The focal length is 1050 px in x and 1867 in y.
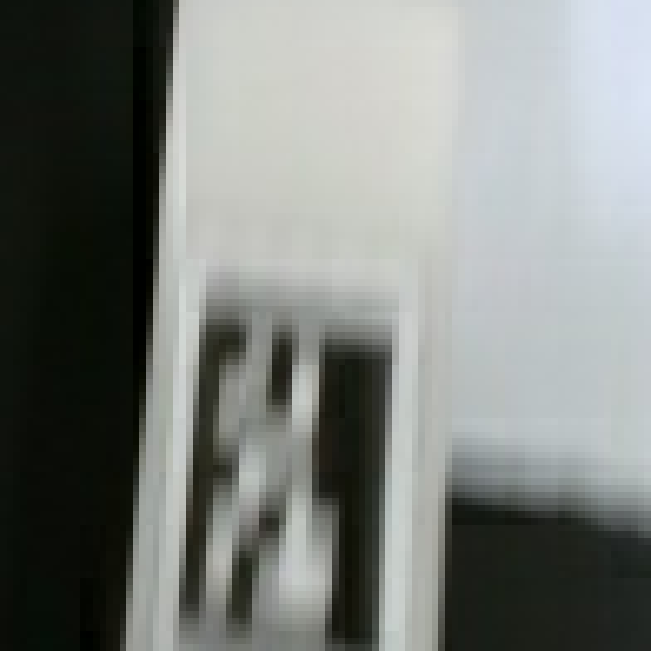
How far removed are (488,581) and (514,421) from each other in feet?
0.041

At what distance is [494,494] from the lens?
0.135 meters

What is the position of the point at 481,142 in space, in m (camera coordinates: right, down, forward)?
(0.021, -0.014, 0.145)

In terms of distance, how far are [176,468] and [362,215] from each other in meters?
0.024

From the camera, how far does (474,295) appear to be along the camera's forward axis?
0.463 feet

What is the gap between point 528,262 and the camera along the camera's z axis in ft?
0.466

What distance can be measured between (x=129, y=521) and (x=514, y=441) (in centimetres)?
5.0

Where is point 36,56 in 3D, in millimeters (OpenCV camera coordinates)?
(-41, -22, 147)

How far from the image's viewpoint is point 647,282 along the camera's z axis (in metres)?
0.142

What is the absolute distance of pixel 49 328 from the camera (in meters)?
0.139

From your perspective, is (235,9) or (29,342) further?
(29,342)

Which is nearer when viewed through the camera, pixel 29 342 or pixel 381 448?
pixel 381 448

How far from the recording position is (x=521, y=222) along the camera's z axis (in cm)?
14.3

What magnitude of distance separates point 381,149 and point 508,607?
40mm

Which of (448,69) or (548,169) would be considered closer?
(448,69)

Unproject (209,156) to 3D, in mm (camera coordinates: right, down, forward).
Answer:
(-12, -10, 111)

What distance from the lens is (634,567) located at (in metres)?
0.134

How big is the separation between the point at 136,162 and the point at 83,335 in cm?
1.6

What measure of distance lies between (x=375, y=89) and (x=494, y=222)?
0.035 m

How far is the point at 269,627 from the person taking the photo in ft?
0.332

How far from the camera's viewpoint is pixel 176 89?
113 mm
